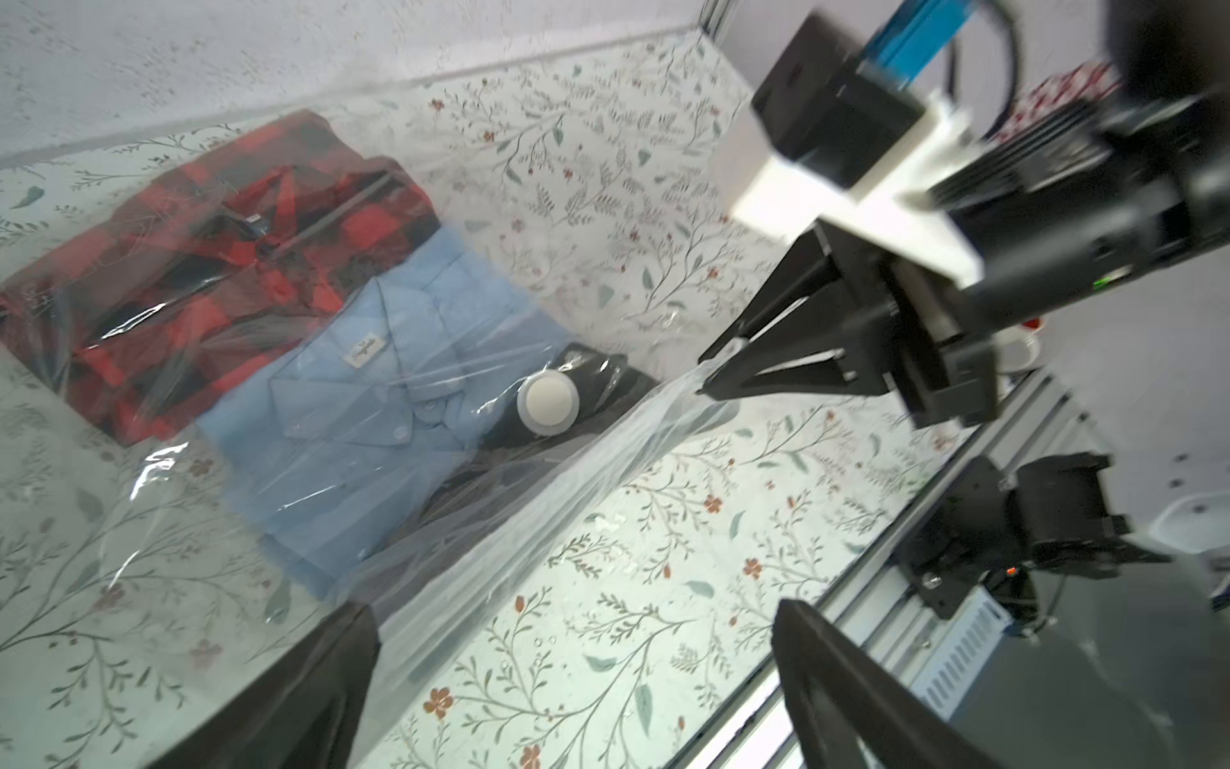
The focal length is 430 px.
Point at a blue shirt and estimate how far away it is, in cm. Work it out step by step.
Location: (348, 428)
Edges: (323, 330), (448, 477)
Span in pixels = √((448 - 323)² + (477 - 330)²) = 193 px
Physical span ≈ 16.4 cm
Depth = focal length × physical span / span in pixels = 430 × 16.4 / 193 = 36.5 cm
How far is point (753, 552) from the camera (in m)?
0.41
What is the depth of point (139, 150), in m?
0.43
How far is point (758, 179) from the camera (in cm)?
12.3
